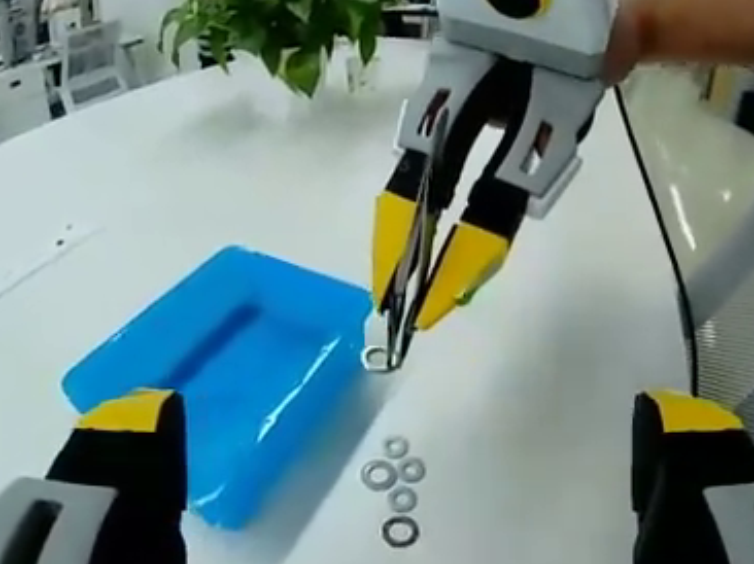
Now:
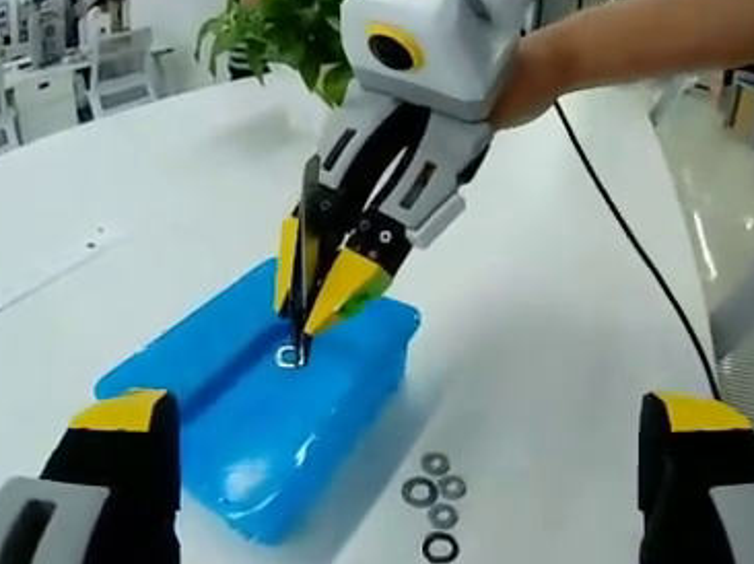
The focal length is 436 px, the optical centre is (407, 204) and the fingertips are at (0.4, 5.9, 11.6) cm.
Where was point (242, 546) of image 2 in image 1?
[206, 532]
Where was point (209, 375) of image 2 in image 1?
[174, 365]
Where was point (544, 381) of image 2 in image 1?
[509, 362]
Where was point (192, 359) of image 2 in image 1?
[156, 349]
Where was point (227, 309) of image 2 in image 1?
[188, 299]
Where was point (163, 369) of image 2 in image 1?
[129, 360]
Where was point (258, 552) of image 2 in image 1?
[221, 537]
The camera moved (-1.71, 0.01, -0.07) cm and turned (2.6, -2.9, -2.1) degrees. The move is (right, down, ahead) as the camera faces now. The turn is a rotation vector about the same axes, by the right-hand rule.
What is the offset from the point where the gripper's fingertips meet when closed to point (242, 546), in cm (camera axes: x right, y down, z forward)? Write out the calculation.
In image 1: (206, 532)
Lens distortion: too large to triangulate
Depth by eye ~ 15.6 cm
Right of the camera ~ -8.3 cm
Down from the camera ~ 17.1 cm
Offset = (right, down, depth) - fingertips = (-8.3, 17.1, 15.6) - (0.4, 5.9, 11.6) = (-8.7, 11.2, 4.0) cm
Between the fingers? no
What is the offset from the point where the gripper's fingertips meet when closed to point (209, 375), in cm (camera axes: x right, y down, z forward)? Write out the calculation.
In image 1: (174, 365)
Lens distortion: too large to triangulate
Depth by eye ~ 25.0 cm
Right of the camera ~ -13.1 cm
Down from the camera ~ 11.3 cm
Offset = (right, down, depth) - fingertips = (-13.1, 11.3, 25.0) - (0.4, 5.9, 11.6) = (-13.5, 5.4, 13.4) cm
Between the fingers? no
